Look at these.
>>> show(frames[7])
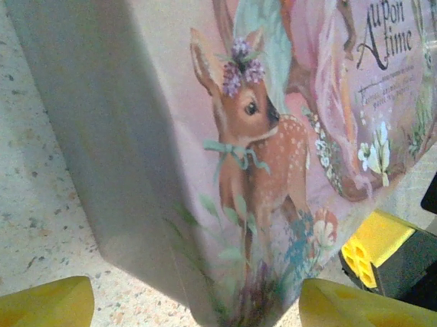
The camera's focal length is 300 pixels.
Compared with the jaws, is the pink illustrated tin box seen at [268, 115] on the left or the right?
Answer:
Right.
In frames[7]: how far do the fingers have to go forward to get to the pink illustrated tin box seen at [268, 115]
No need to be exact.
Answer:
20 mm.
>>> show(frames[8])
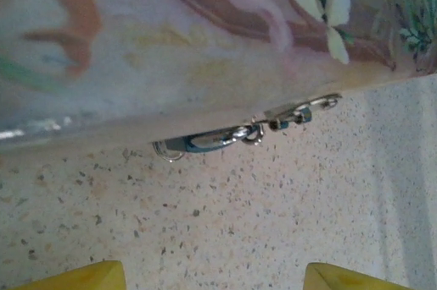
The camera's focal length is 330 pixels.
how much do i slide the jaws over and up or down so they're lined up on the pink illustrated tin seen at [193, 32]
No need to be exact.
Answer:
Left: 4 mm, up: 67 mm.
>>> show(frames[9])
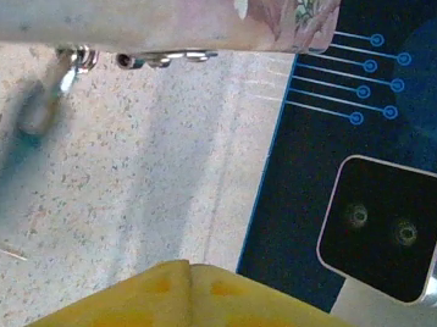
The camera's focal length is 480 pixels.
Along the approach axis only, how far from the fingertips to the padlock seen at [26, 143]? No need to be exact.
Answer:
78 mm.
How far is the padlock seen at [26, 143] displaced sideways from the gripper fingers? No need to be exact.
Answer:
Left: 59 mm.
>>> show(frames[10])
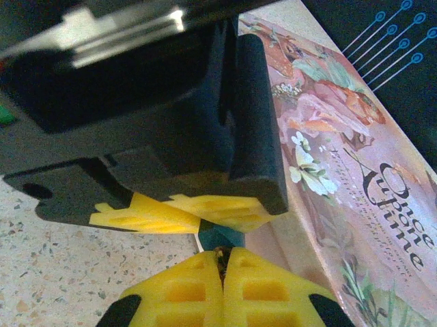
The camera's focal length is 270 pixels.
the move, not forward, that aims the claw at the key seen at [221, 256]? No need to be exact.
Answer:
Left: 1 mm, up: 9 mm.
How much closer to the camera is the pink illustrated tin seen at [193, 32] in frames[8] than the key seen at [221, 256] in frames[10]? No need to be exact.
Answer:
34 mm.
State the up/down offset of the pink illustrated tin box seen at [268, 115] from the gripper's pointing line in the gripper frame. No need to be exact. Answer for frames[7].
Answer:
Up: 51 mm.
